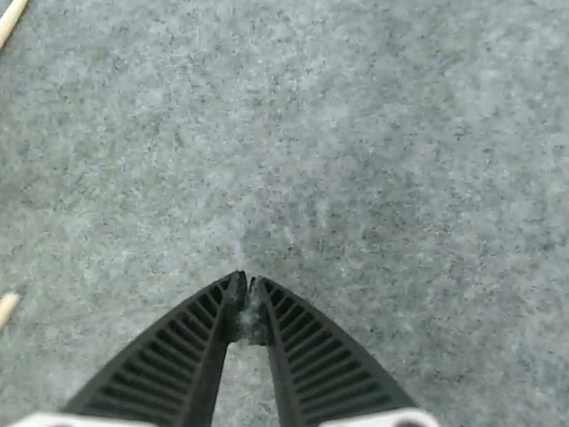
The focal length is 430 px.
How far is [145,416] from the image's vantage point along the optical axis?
8.0 centimetres

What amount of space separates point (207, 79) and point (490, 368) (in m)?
0.153

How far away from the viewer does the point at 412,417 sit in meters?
0.076

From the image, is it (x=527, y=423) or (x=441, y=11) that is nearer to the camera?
(x=527, y=423)

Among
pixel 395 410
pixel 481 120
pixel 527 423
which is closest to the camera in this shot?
pixel 395 410

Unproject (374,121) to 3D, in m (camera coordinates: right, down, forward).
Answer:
(0.035, -0.036, 0.170)

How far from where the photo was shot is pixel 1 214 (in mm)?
181

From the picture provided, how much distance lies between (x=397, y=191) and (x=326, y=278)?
0.139ft

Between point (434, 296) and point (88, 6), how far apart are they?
0.631 feet

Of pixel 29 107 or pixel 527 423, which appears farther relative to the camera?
pixel 29 107

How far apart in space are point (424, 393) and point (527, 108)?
0.111m

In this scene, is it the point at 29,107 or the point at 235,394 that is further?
the point at 29,107

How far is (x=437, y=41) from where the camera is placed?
17.4cm

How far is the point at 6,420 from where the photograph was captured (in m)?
0.162

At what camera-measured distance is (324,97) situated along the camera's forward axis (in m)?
0.175

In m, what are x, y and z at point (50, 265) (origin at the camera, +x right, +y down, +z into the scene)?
(-0.093, 0.021, 0.174)

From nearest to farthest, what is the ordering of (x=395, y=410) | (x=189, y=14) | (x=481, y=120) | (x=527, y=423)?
(x=395, y=410) → (x=527, y=423) → (x=481, y=120) → (x=189, y=14)

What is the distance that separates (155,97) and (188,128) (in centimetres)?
2.1

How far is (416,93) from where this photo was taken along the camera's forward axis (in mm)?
171

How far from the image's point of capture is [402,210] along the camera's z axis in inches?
6.37

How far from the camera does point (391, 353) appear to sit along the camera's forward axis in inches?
5.99

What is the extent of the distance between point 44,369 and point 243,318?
0.307 ft

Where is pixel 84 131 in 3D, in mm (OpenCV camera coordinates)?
(-84, -34, 185)
